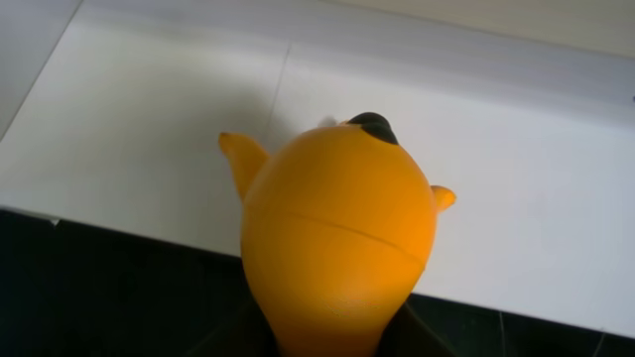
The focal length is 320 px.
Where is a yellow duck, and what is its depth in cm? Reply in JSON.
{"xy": [342, 204], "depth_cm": 6.7}
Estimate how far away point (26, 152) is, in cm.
19.6
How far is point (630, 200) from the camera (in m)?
0.20
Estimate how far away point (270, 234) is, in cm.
6.9
